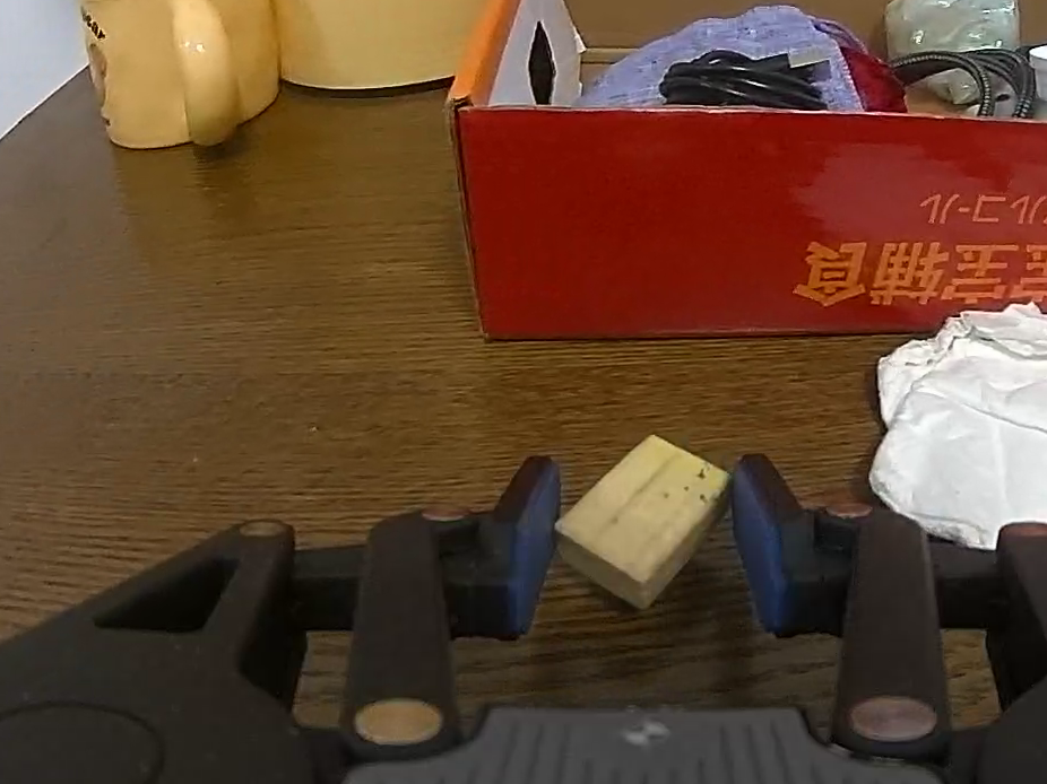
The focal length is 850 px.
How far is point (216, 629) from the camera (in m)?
0.069
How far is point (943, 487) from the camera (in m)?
0.181
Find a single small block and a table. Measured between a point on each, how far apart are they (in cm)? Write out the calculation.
Single small block: at (642, 519), depth ~ 15.0 cm
Table: at (147, 373), depth ~ 21.9 cm
Offset across the image ~ 14.9 cm
Depth offset = 21.9 - 15.0 = 6.9 cm
Distance = sqrt(offset across the image**2 + depth offset**2) = sqrt(14.9**2 + 6.9**2) = 16.4 cm
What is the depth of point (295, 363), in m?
0.227
